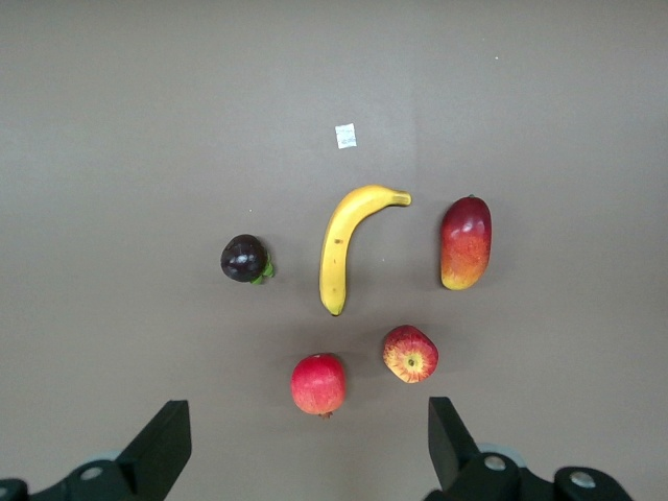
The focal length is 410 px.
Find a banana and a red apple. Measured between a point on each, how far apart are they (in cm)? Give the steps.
Banana: pixel (365, 200), depth ≈ 51.5 cm
Red apple: pixel (409, 354), depth ≈ 51.7 cm
Gap in the image plane ≈ 20.4 cm
Depth gap = 51.7 − 51.5 = 0.2 cm
Straight-line distance = √(gap in the image plane² + depth gap²) = √(20.4² + 0.2²) = 20.4 cm
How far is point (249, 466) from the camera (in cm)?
61.9
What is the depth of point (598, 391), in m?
0.578
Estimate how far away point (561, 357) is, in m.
0.572
